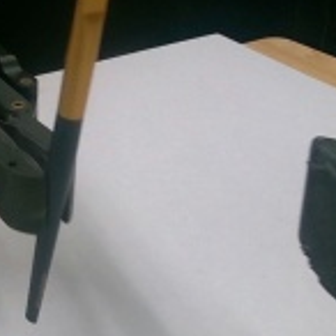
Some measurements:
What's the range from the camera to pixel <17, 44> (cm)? About 107.4 cm
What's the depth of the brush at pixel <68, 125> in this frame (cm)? About 12.6 cm
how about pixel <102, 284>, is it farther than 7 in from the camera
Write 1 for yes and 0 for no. 1
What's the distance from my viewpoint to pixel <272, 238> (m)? About 0.342 m
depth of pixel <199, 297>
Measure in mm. About 296 mm
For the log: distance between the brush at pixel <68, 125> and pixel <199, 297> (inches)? About 7.7 in
